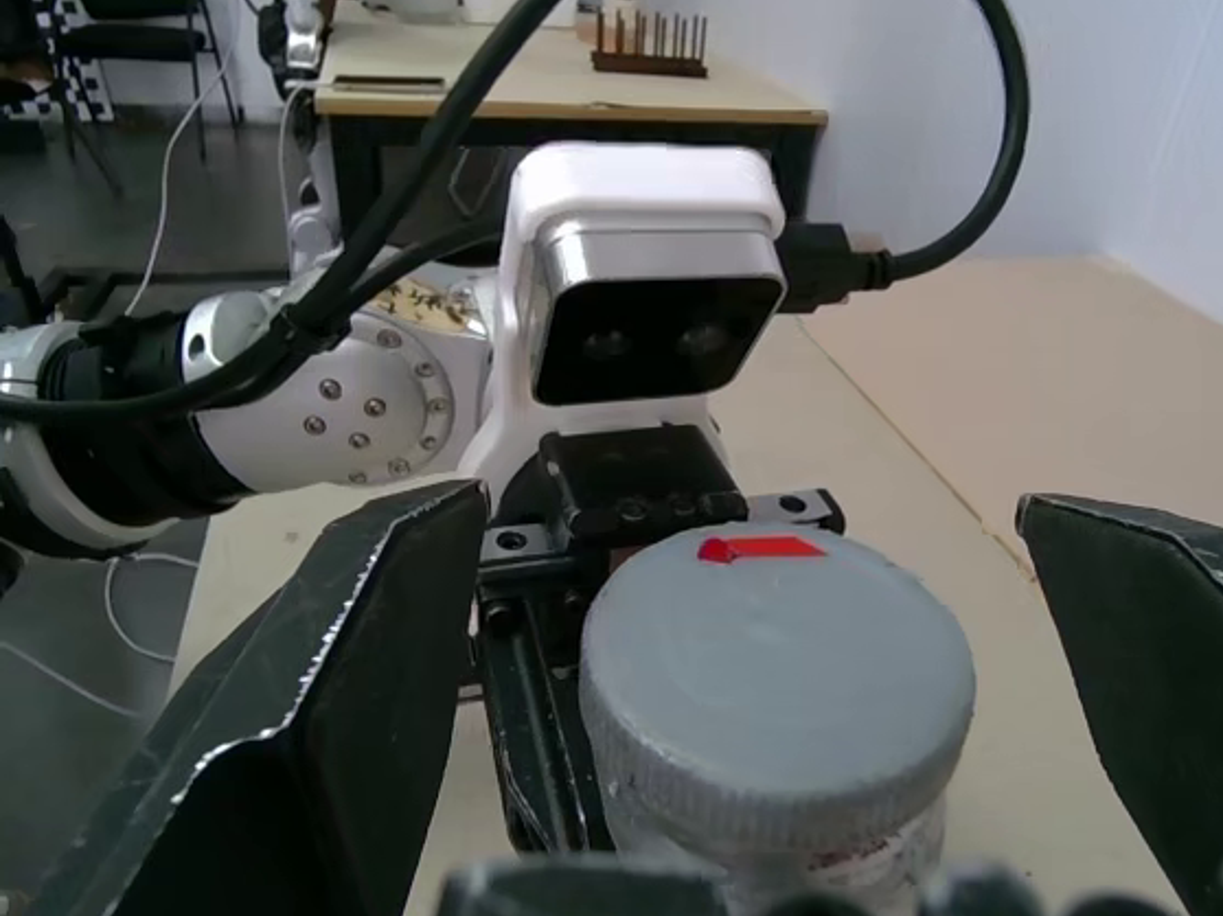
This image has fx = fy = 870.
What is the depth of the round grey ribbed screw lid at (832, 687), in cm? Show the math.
Physical size ~ 4.5 cm
Opposite edges: (581, 687), (974, 687)
Apparent size = 974 - 581 = 393 px
Depth = focal length * physical size / apparent size = 870 * 4.5 / 393 = 10.0 cm
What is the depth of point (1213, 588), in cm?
7.1
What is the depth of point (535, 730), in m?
0.133
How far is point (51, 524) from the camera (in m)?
0.245
